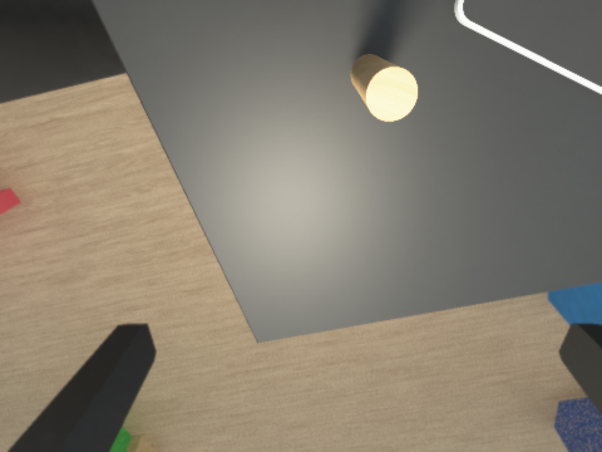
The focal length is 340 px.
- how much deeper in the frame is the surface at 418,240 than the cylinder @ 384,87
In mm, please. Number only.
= 122
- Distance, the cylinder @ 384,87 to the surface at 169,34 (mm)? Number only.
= 134
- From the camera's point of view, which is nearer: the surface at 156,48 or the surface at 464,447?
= surface at 156,48
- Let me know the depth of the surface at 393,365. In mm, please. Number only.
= 1724
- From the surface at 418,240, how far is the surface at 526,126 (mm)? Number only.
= 104
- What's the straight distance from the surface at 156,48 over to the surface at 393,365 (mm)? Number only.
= 1820
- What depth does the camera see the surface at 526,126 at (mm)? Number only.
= 211
